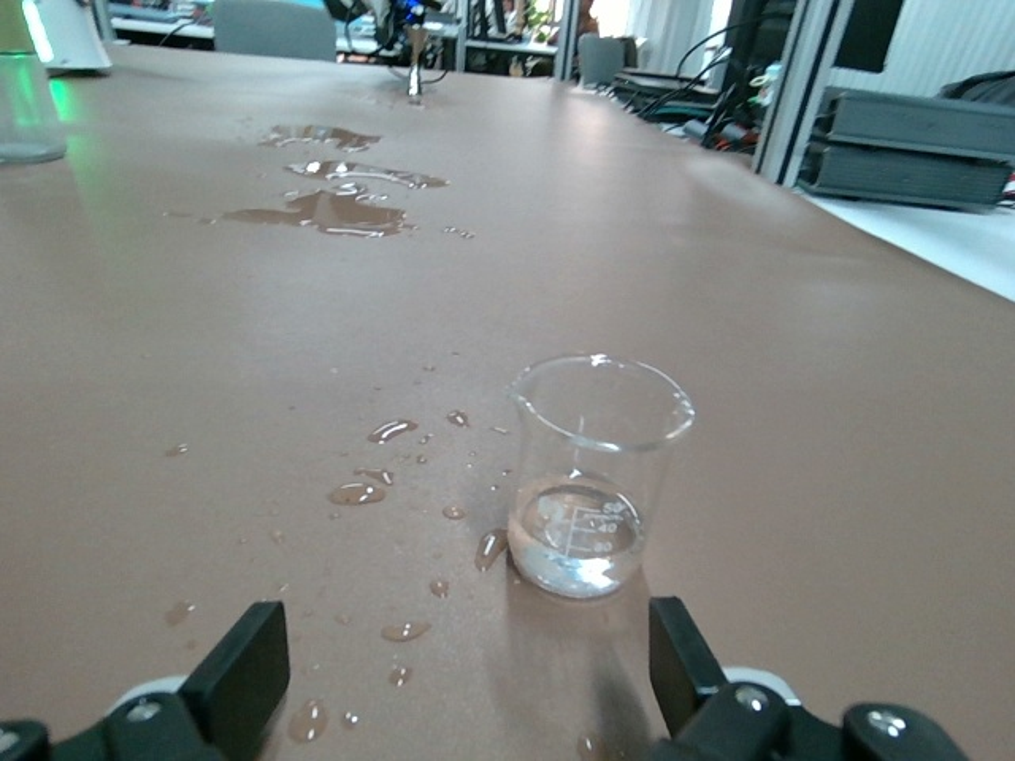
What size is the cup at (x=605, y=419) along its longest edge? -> I'd guess 7 centimetres.
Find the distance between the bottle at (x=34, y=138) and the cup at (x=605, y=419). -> Estimated: 60 centimetres.
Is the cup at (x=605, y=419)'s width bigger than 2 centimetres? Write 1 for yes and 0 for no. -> 1
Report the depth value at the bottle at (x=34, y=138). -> I'd say 53 centimetres.
